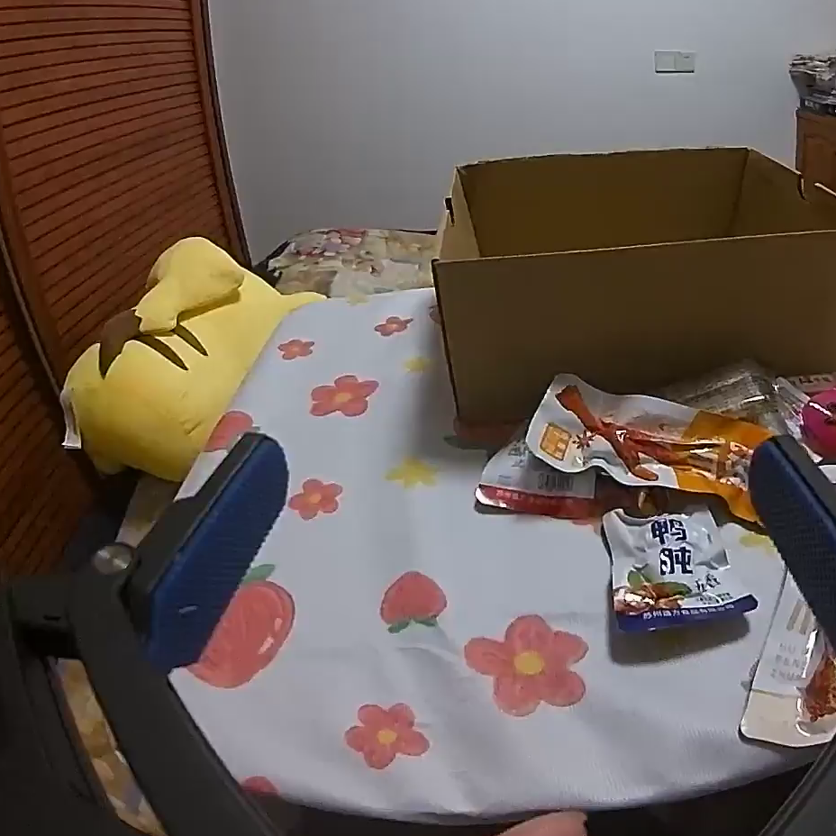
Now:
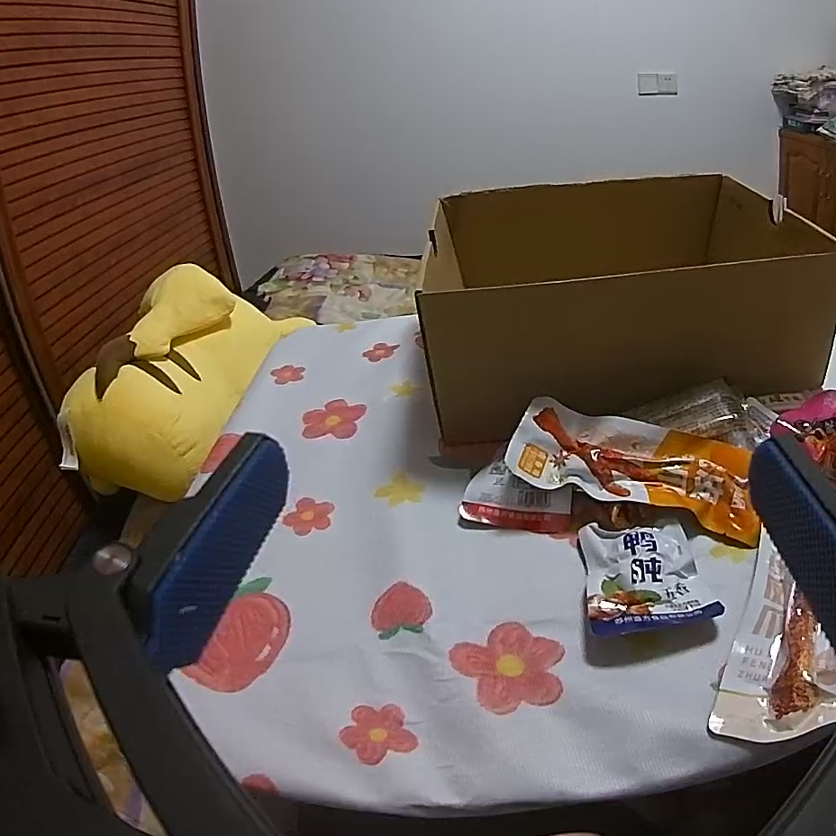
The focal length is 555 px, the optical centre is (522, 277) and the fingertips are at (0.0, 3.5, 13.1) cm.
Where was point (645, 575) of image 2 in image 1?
[674, 565]
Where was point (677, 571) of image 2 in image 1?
[708, 562]
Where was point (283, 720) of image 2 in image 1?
[287, 719]
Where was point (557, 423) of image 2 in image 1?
[580, 402]
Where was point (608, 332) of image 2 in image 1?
[636, 306]
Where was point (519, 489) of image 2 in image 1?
[539, 472]
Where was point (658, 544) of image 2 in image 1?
[687, 532]
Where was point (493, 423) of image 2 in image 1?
[512, 402]
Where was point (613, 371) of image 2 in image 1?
[638, 348]
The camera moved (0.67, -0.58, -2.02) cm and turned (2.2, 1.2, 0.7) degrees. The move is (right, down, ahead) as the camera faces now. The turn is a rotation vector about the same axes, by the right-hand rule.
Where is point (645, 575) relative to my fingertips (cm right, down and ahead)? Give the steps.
In image 1: (674, 565)
Lens distortion: too large to triangulate
Estimated depth ≈ 24.7 cm
Right of the camera ≈ 6.2 cm
Down from the camera ≈ 15.1 cm
From the fingertips = (right, down, depth) - fingertips = (6.2, 15.1, 24.7) - (0.0, 3.5, 13.1) = (6.2, 11.6, 11.6) cm
If I closed now, would that point be between the fingertips? no
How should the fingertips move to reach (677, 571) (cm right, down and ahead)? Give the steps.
In image 1: (708, 562)
Lens distortion: too large to triangulate
Estimated depth ≈ 25.4 cm
Right of the camera ≈ 8.2 cm
Down from the camera ≈ 15.5 cm
From the fingertips = (right, down, depth) - fingertips = (8.2, 15.5, 25.4) - (0.0, 3.5, 13.1) = (8.2, 12.0, 12.3) cm
If I closed now, would that point be between the fingertips? no
